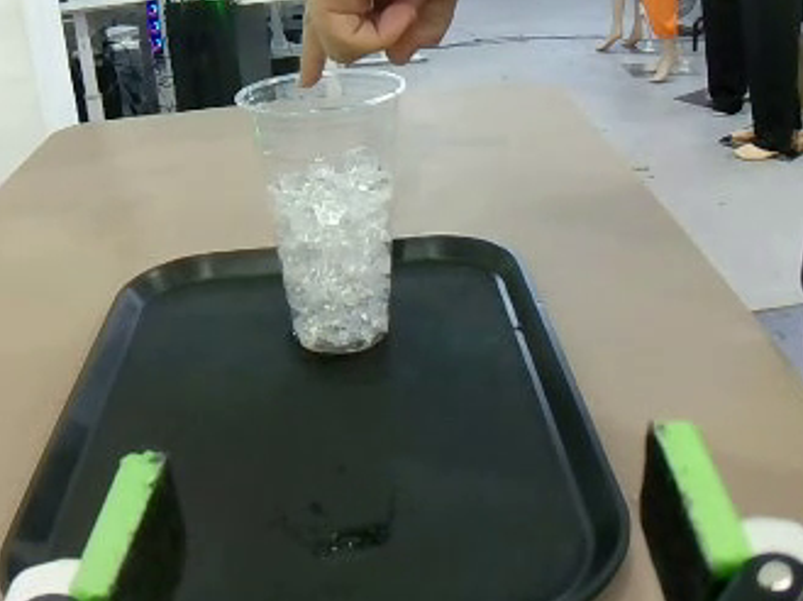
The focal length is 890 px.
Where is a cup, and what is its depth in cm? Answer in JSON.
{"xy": [333, 213], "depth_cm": 43.7}
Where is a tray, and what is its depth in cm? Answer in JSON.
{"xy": [540, 546], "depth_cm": 32.0}
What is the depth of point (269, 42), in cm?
368.2
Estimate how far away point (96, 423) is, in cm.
43.2
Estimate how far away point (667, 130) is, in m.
3.553
